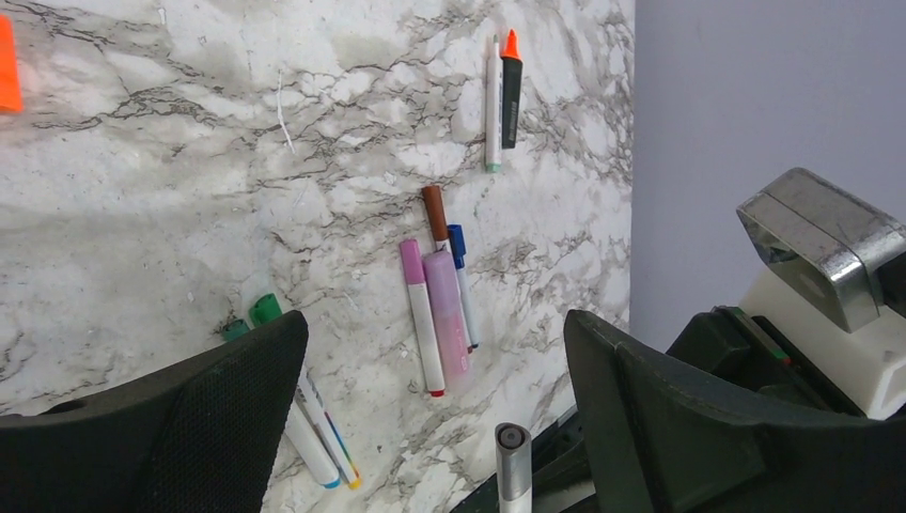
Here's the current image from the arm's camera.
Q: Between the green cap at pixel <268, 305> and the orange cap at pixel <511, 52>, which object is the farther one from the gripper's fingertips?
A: the orange cap
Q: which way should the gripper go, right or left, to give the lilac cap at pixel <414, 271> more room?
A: right
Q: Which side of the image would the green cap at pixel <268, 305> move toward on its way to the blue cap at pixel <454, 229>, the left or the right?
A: right
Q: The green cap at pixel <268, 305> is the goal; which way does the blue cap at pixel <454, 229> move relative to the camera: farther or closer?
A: closer
